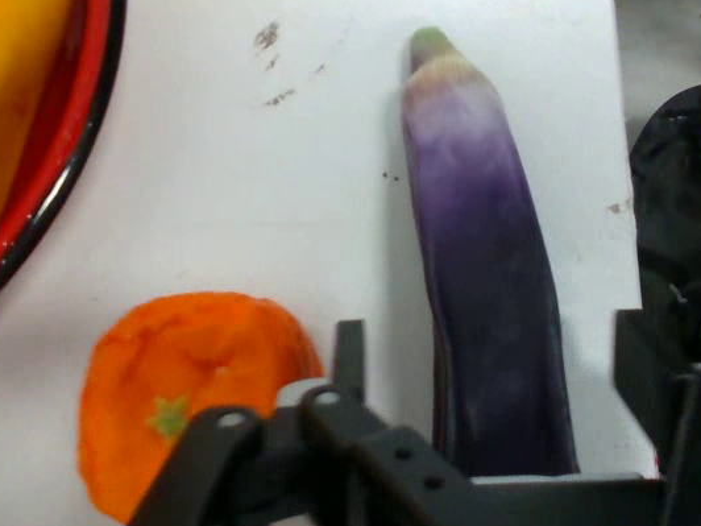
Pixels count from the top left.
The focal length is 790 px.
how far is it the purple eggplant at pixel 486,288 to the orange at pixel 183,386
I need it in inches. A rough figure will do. ~3 inches
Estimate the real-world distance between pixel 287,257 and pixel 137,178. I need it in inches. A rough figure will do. ~2 inches
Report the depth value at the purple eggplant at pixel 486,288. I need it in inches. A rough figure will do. ~8 inches
